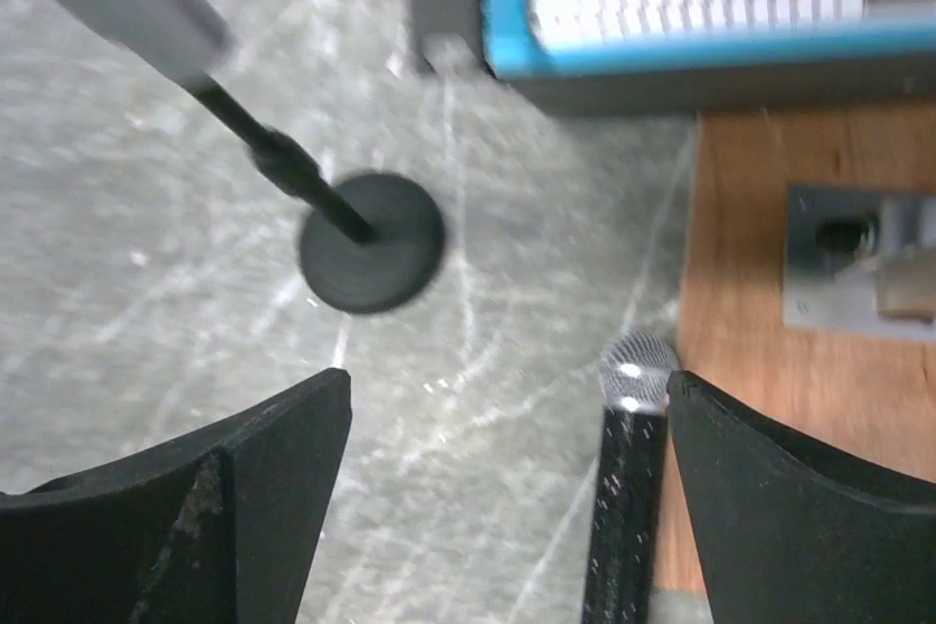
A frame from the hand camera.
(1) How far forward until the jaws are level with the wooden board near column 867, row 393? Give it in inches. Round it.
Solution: 4
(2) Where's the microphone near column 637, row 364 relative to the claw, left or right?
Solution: right
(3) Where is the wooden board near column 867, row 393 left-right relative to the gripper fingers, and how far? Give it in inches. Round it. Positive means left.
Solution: -9
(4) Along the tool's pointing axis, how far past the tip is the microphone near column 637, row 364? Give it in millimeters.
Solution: 109
